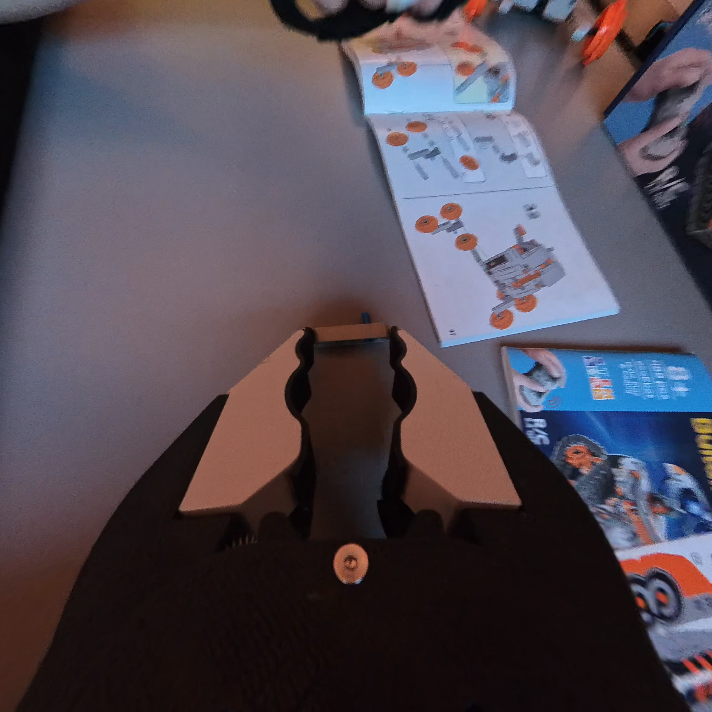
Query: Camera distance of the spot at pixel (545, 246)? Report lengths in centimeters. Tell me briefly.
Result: Looks like 20.0 centimeters.
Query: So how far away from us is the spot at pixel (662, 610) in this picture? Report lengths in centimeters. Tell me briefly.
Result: Roughly 13.5 centimeters from the viewpoint.
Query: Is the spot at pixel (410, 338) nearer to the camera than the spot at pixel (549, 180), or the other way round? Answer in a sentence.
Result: The spot at pixel (410, 338) is in front.
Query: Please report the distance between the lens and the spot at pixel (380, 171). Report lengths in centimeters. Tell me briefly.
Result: Approximately 20.5 centimeters.
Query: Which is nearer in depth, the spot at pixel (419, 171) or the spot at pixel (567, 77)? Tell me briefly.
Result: Should be the spot at pixel (419, 171).
